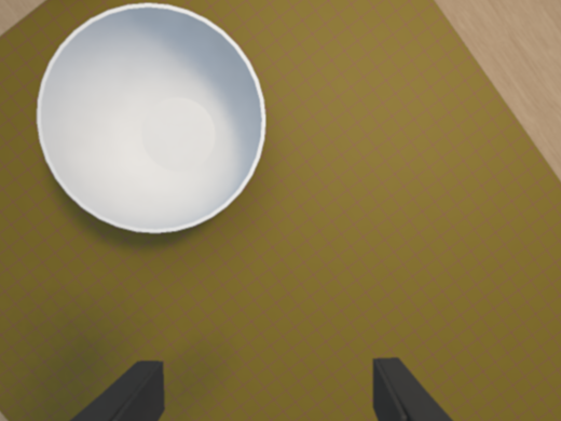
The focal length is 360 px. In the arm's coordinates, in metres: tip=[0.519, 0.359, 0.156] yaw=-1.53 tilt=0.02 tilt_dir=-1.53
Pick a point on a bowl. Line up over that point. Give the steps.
Bowl: pixel (151, 118)
Where the gripper would land: (279, 262)
Error right in the picture ≈ -0.130 m
Error up in the picture ≈ 0.152 m
Picture right, in the arm's axes = (cos(yaw), sin(yaw)) = (cos(-1.53), sin(-1.53)) = (0.041, -0.999)
Picture up, in the arm's axes = (-sin(yaw), cos(yaw)) = (0.999, 0.041)
Move = error right × picture right + error up × picture up = -0.130 × (0.041, -0.999) + 0.152 × (0.999, 0.041) = (0.147, 0.136) m
New position = tip + move = (0.519, 0.359) + (0.147, 0.136) = (0.666, 0.495) m
Length of the move = √(0.147² + 0.136²) = 0.200 m
Lined up to begin with (within 0.02 m)? 0.200 ≥ 0.02, so no
